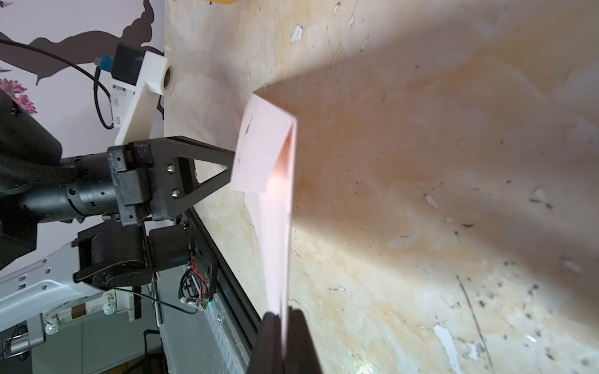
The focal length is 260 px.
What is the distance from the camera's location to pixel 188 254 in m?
0.41

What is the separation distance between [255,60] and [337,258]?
186 millimetres

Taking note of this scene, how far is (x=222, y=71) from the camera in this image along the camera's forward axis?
30.8 centimetres

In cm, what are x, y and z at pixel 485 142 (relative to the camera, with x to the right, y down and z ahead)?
(7.8, -1.8, 11.6)

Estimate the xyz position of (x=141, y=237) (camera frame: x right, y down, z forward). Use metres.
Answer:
(-0.228, 0.067, 0.365)

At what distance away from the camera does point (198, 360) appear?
491 mm

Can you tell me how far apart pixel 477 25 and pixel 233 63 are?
0.770ft

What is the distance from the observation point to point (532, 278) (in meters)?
0.11

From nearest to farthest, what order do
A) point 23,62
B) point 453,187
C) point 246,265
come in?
1. point 453,187
2. point 246,265
3. point 23,62

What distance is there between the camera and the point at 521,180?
0.11 metres

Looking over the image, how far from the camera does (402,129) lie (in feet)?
0.47

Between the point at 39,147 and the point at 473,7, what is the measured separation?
0.985 ft

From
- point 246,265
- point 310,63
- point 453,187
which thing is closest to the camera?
point 453,187

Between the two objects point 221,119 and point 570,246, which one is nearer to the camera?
point 570,246

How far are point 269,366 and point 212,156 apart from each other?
195 millimetres

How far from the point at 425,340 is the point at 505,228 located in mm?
70

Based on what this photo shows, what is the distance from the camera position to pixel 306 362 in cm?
7.2

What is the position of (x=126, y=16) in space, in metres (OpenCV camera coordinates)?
(-0.359, -0.329, 0.507)

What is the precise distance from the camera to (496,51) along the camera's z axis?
0.361ft

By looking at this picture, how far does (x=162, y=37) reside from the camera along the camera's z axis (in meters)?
0.56

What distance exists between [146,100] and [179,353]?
60.5 centimetres

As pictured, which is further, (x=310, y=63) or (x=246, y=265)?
(x=246, y=265)
